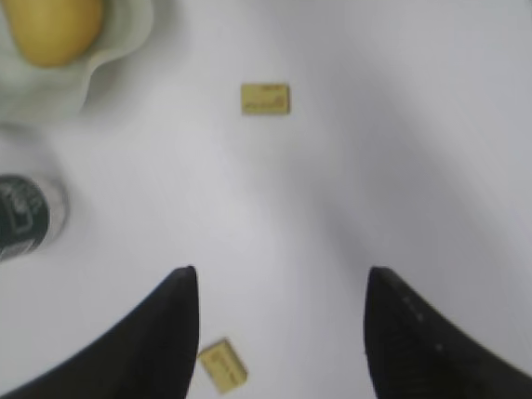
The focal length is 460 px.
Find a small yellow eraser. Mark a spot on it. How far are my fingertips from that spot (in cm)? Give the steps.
Where the fingertips would meet: at (278, 298), depth ≈ 12.0 cm
Small yellow eraser: at (227, 371), depth ≈ 32.1 cm
Ahead = object depth - fingertip depth = 32.1 - 12.0 = 20.1 cm
Right of the fingertips ≈ -3.2 cm
Down from the fingertips ≈ 10.3 cm
Straight-line distance = √(ahead² + right² + down²) = √(20.1² + (-3.2)² + 10.3²) = 22.8 cm
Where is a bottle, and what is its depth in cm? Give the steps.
Position in the image: (20, 212)
Edges: (20, 176), (20, 254)
Size in pixels = 254 - 176 = 78 px
Actual size ≈ 5.1 cm
Distance = focal length · actual size / size in pixels = 460 · 5.1 / 78 = 30.1 cm
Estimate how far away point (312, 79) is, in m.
0.32
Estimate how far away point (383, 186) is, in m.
0.32
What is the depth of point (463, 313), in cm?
31.9
